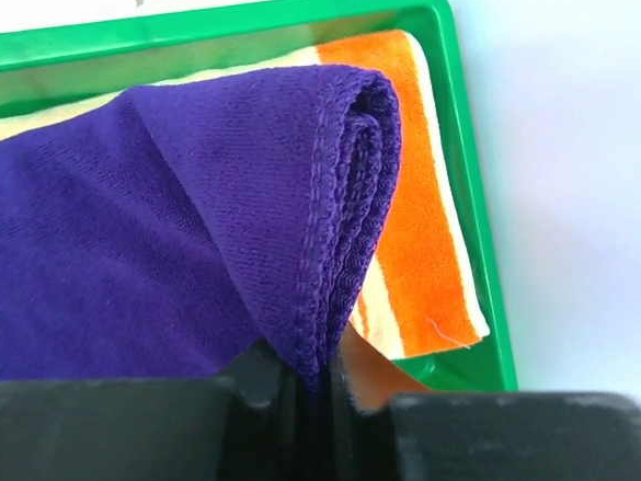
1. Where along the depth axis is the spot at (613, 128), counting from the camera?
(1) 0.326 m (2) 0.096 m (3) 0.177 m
(3) 0.177 m
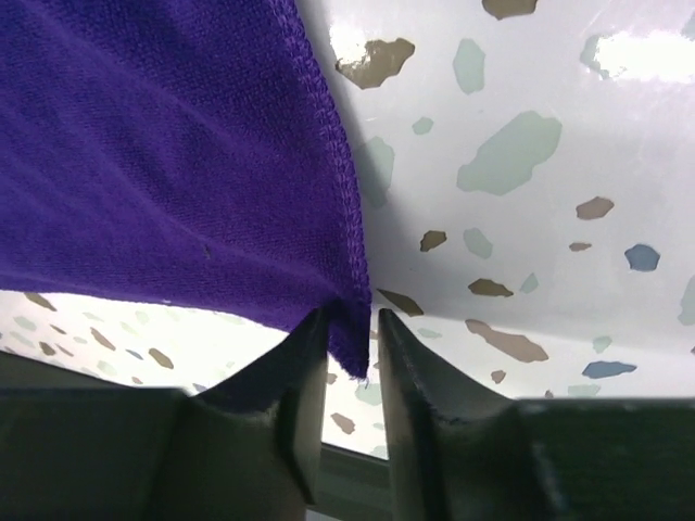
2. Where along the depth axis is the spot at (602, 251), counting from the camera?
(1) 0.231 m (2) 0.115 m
(2) 0.115 m
